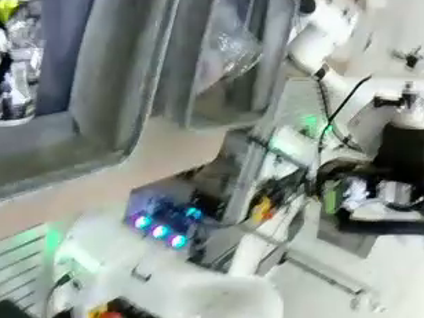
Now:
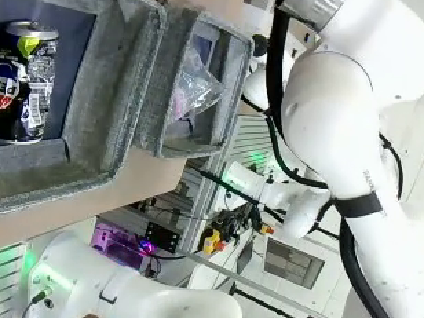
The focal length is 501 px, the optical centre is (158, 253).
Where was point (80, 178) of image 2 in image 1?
[88, 159]
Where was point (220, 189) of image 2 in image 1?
[270, 155]
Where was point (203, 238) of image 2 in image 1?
[251, 207]
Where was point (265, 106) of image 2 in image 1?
[313, 70]
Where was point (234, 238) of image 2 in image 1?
[285, 206]
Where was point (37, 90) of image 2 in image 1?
[22, 60]
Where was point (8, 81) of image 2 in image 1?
out of view
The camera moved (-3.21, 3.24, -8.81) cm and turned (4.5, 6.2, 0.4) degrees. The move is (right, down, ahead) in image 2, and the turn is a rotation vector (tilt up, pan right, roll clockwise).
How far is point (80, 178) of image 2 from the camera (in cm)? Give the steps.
In image 1: (88, 159)
Lens distortion: small
Corrected for the turn = (88, 159) rotated by (-4.5, -6.2, -0.4) degrees = (32, 198)
Disparity in x = 32 - 80 = -48 px
Pixels from centre = 32 - 158 = -126 px
Depth = (focal length * move right - pixels from centre * move ahead) / disparity = (501 * (-3.21) - (-126) * (-8.81)) / (-48) = (-1608.21 - 1110.06) / (-48) = -2718.27 / (-48) = 56.6 cm
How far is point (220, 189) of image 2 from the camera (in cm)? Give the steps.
In image 1: (270, 155)
Lens distortion: small
Corrected for the turn = (270, 155) rotated by (-4.5, -6.2, -0.4) degrees = (213, 196)
Disparity in x = 213 - 220 = -7 px, too small to triangulate
Depth ≈ 197.1 cm
